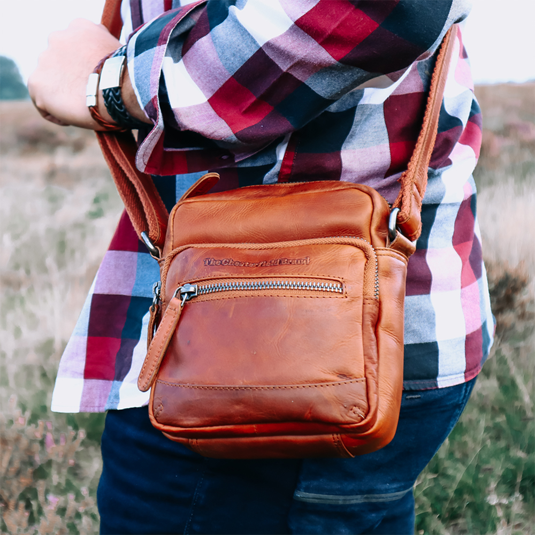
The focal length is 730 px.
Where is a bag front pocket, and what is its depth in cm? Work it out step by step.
Pixel: (267, 336)
Endpoints: (154, 383), (374, 295)
Size in pixels = √((374 − 154)² + (383 − 295)²) = 237 px
Physical size ≈ 19.1 cm
Depth = focal length × physical size / size in pixels = 730 × 19.1 / 237 = 58.8 cm
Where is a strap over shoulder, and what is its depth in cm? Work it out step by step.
Pixel: (423, 147)
Endpoints: (404, 234), (455, 24)
Size in pixels = √((455 − 404)² + (234 − 24)²) = 216 px
Physical size ≈ 18.1 cm
Depth = focal length × physical size / size in pixels = 730 × 18.1 / 216 = 61.2 cm
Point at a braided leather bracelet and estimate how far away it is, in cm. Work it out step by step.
Pixel: (116, 93)
Endpoints: (112, 54), (123, 126)
Size in pixels = √((123 − 112)² + (126 − 54)²) = 73 px
Physical size ≈ 6.5 cm
Depth = focal length × physical size / size in pixels = 730 × 6.5 / 73 = 65.0 cm
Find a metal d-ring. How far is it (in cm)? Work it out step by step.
Pixel: (392, 223)
Endpoints: (391, 241), (394, 208)
Size in pixels = √((394 − 391)² + (241 − 208)²) = 33 px
Physical size ≈ 2.7 cm
Depth = focal length × physical size / size in pixels = 730 × 2.7 / 33 = 59.7 cm
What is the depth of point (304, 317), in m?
0.577
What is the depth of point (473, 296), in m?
0.686
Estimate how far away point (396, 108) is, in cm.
63.1
